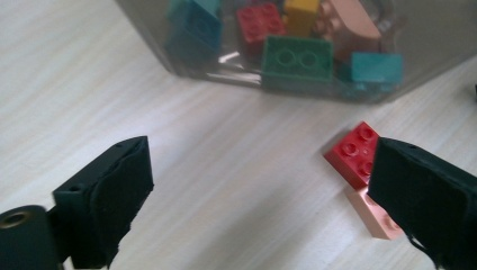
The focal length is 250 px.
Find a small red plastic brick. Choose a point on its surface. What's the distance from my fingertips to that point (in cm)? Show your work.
Where the fingertips would meet: at (259, 151), depth ≈ 11.4 cm
Small red plastic brick: at (350, 156), depth ≈ 15.8 cm
Ahead = object depth − fingertip depth = 15.8 − 11.4 = 4.4 cm
Right of the fingertips ≈ 6.3 cm
Down from the fingertips ≈ 0.7 cm
Total distance = √(ahead² + right² + down²) = √(4.4² + 6.3² + 0.7²) = 7.7 cm
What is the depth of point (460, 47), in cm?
11.2
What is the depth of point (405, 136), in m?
0.18
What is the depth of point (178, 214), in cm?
16.7
